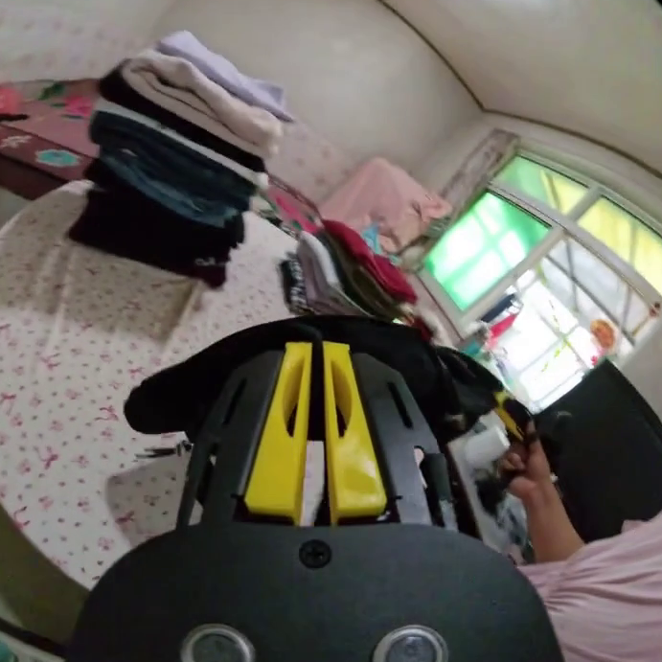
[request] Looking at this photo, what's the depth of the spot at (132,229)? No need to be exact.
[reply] 46 centimeters
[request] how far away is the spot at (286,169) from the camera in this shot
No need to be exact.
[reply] 255 centimeters
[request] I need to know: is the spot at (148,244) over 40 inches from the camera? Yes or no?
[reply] no
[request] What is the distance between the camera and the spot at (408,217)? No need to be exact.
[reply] 221 centimeters
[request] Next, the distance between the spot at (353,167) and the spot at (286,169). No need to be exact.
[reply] 73 centimeters
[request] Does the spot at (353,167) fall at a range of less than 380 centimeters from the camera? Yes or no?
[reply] yes
